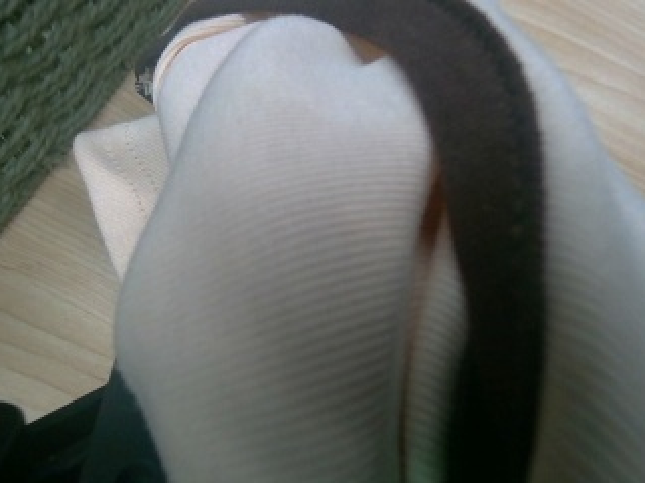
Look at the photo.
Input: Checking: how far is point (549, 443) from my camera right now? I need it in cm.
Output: Around 5.2 cm.
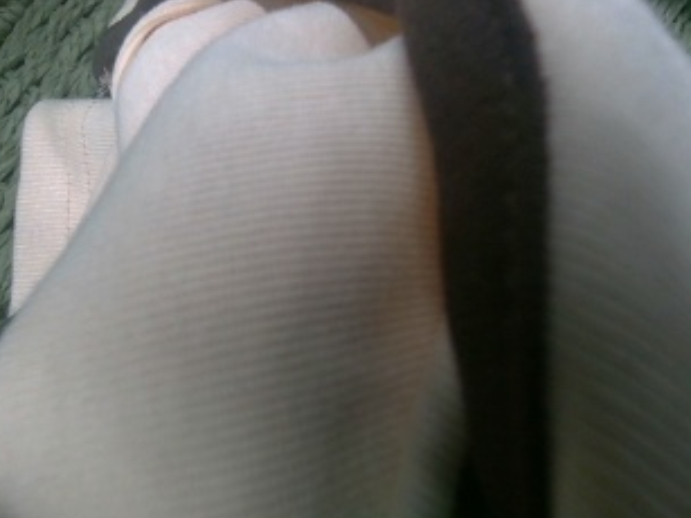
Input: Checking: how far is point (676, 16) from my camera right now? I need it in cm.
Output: Around 13.8 cm.
